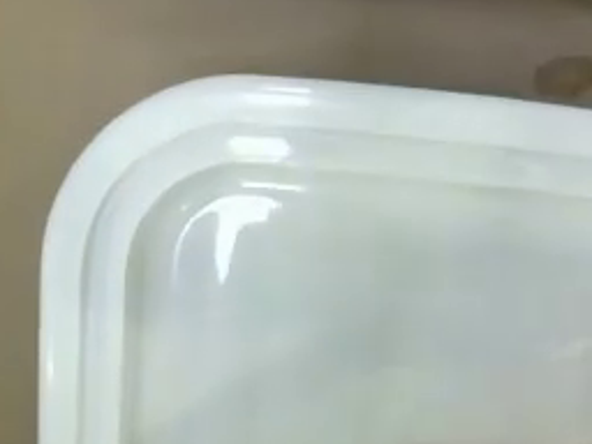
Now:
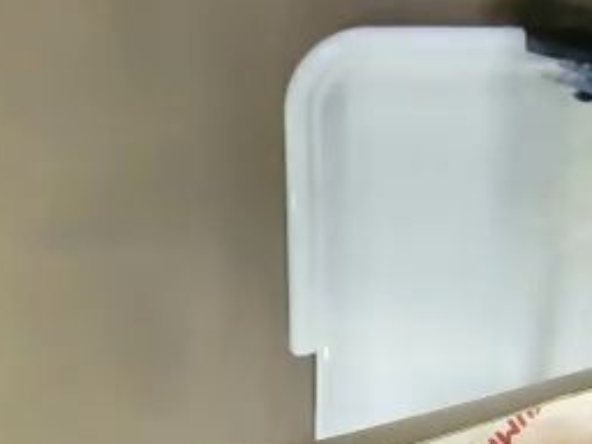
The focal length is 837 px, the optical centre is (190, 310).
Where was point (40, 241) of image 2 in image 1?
out of view
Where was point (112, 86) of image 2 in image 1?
out of view
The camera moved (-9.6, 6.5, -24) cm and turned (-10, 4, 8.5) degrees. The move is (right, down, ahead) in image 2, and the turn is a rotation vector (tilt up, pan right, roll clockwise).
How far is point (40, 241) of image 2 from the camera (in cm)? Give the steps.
Match in image 1: out of view, so can't triangulate
Depth by eye ≈ 47.3 cm
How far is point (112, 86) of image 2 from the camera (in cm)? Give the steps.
Match in image 1: out of view, so can't triangulate
Depth by eye ≈ 43.8 cm
